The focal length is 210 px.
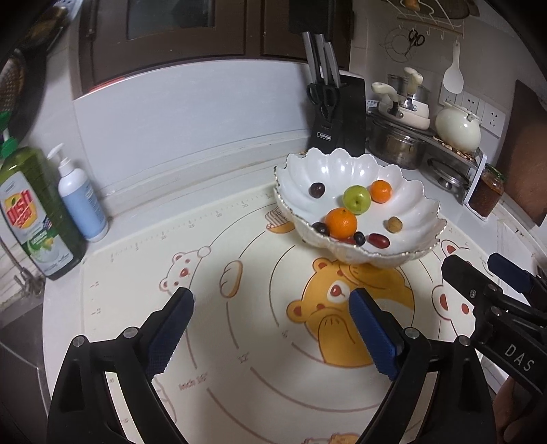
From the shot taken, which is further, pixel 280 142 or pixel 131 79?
pixel 280 142

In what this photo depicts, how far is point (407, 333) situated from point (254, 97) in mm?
472

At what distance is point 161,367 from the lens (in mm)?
66

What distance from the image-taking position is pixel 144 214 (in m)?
0.342

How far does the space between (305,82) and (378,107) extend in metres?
0.273

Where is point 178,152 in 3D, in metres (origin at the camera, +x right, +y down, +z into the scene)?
(-0.183, -0.159, 0.369)

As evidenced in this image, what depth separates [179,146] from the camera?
0.362 m

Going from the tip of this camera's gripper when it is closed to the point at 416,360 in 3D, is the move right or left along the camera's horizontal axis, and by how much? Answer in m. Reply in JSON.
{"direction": "right", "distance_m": 0.052}

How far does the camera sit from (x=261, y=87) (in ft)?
1.247

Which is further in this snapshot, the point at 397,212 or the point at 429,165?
the point at 429,165

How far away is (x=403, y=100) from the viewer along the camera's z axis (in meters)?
0.423

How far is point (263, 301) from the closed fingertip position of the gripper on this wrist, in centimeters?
11.2

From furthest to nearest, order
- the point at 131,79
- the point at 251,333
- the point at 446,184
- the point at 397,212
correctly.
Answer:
1. the point at 446,184
2. the point at 397,212
3. the point at 131,79
4. the point at 251,333

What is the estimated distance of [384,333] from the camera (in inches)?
2.80

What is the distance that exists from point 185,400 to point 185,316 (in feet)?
0.437

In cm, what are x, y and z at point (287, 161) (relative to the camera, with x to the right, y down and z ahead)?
(2.7, -12.3, 34.8)

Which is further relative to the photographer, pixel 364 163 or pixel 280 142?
pixel 280 142

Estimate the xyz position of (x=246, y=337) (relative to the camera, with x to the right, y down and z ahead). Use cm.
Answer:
(-2.6, 11.0, 20.0)

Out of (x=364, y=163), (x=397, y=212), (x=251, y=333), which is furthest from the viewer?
(x=364, y=163)

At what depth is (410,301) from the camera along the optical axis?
0.738ft

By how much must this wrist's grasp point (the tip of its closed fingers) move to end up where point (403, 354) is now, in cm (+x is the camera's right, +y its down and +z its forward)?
(5.1, 1.2, -7.1)

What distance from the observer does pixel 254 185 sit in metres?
0.411

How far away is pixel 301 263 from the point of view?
273 millimetres

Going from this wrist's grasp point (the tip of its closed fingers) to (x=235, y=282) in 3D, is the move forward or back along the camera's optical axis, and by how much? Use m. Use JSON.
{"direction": "forward", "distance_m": 0.119}

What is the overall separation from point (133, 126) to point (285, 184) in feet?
0.975

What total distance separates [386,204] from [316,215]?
156 mm

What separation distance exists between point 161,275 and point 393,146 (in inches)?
25.38
